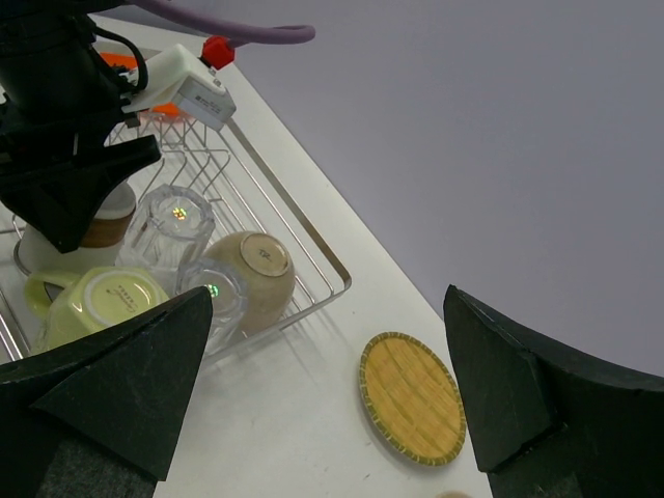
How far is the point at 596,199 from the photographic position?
534mm

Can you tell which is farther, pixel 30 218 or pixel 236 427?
pixel 236 427

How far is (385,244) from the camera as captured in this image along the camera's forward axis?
751 mm

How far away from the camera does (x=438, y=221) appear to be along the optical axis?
2.217ft

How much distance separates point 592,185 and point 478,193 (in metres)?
0.151

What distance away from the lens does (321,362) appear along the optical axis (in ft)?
1.669

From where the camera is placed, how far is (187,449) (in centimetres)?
36.4

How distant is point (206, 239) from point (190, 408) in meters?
0.162

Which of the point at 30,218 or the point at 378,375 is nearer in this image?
the point at 30,218

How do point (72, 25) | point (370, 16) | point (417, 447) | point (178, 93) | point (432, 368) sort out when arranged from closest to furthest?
point (72, 25)
point (178, 93)
point (417, 447)
point (432, 368)
point (370, 16)

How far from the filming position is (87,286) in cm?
26.3

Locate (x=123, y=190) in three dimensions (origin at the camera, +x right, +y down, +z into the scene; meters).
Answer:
(-0.176, -0.047, 0.331)

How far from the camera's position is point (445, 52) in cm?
60.2

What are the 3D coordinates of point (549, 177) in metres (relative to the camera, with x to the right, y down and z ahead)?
(0.290, -0.096, 0.561)

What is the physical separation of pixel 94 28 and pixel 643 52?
557mm

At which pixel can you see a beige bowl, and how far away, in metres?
[254,275], 0.419 metres

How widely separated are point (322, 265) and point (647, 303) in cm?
44.3

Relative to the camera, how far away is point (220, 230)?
549 mm
